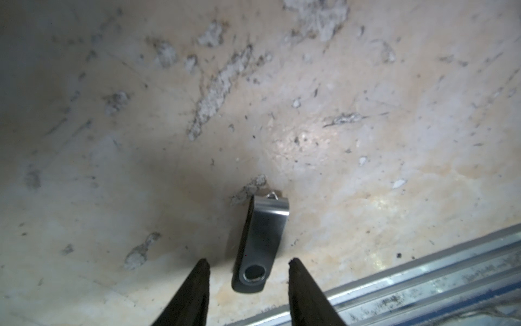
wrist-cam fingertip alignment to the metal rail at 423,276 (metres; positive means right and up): (0.120, -0.037)
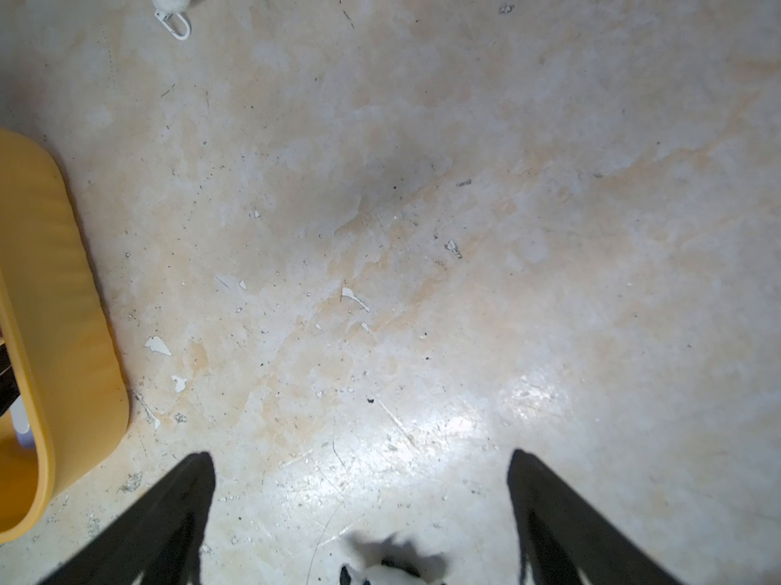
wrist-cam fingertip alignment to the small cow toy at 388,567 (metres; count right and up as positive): (0.025, -0.144)
